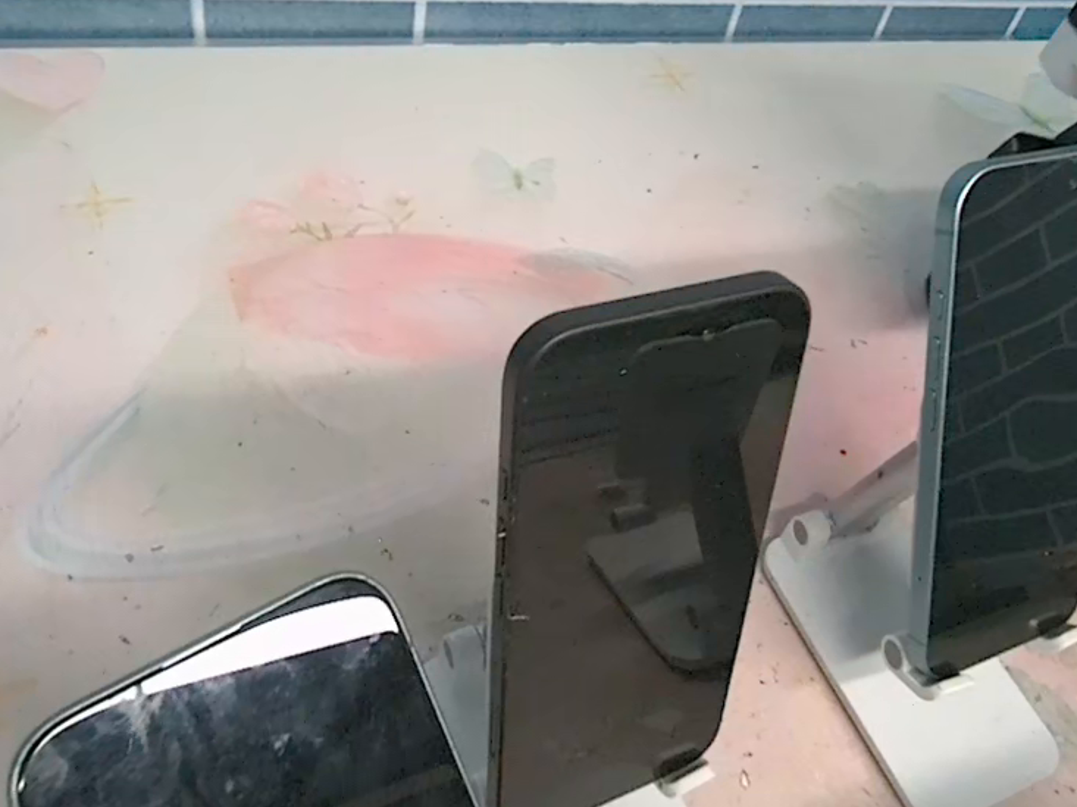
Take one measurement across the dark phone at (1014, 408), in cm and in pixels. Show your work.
True size ≈ 14.8 cm
Endpoints: (986, 659), (1044, 148)
Size in the image = sqrt((1044 - 986)^2 + (659 - 148)^2) = 514 px
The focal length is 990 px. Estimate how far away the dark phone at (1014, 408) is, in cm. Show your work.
Distance from the camera = focal length * true size / size in the image = 990 * 14.8 / 514 = 28.5 cm
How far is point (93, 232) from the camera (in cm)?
42.6
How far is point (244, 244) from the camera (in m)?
0.439
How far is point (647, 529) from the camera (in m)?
0.226
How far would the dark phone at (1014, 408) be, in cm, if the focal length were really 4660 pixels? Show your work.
Distance from the camera = focal length * true size / size in the image = 4660 * 14.8 / 514 = 134.2 cm
